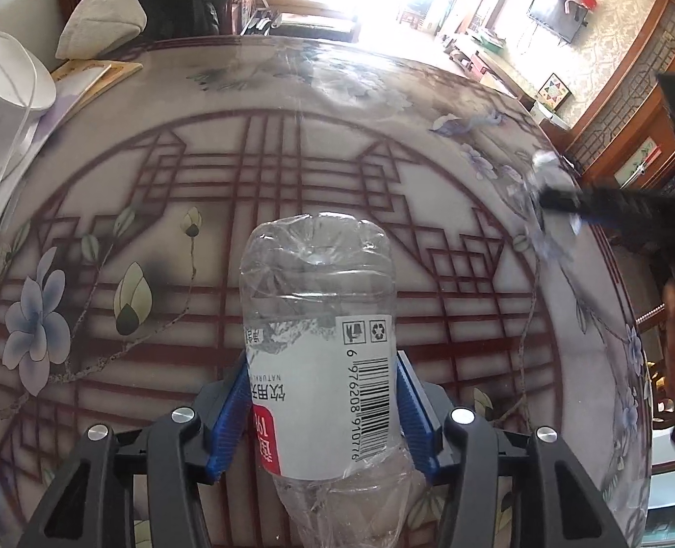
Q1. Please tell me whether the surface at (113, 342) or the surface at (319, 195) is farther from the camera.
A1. The surface at (319, 195)

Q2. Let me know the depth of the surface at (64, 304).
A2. 0.124 m

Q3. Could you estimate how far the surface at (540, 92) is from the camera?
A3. 1.934 m

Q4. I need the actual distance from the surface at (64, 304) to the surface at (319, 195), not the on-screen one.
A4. 0.182 m

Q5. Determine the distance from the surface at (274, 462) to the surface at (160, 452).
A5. 0.043 m

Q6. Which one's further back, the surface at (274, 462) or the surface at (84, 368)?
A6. The surface at (84, 368)

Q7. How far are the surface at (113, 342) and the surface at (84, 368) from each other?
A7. 0.024 m

